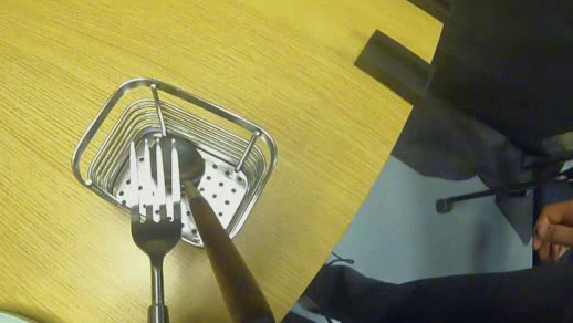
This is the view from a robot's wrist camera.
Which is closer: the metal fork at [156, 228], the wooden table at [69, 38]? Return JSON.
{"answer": "metal fork"}

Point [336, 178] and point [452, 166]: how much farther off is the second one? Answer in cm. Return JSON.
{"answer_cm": 103.3}

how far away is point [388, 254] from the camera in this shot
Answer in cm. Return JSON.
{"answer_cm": 116.3}

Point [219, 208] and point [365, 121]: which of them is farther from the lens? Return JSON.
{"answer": "point [365, 121]"}

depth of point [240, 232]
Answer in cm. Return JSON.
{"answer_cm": 26.3}

